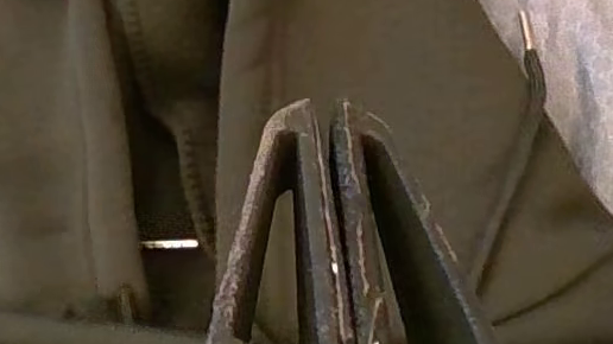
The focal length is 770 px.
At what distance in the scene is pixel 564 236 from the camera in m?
0.246

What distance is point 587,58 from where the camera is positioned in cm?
27.4

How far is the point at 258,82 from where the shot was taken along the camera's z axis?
0.854 ft

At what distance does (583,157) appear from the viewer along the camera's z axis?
0.866ft

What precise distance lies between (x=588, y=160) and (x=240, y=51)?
0.403 ft

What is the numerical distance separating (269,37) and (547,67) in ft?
0.325

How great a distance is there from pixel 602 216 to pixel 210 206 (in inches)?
5.04

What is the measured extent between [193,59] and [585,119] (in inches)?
5.45

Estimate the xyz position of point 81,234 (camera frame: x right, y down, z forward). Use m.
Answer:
(-0.079, 0.022, 0.264)

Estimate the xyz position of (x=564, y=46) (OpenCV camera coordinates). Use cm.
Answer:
(9.1, -4.5, 27.7)

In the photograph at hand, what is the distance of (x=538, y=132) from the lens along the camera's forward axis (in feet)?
0.846

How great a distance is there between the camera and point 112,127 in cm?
26.0

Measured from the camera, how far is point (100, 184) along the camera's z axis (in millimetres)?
256

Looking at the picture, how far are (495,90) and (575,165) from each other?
3.5 centimetres

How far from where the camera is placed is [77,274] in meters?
0.261

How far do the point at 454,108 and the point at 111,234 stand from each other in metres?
0.121

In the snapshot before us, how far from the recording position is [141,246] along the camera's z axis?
26.1cm

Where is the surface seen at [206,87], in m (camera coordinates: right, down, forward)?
(-0.037, -0.031, 0.277)
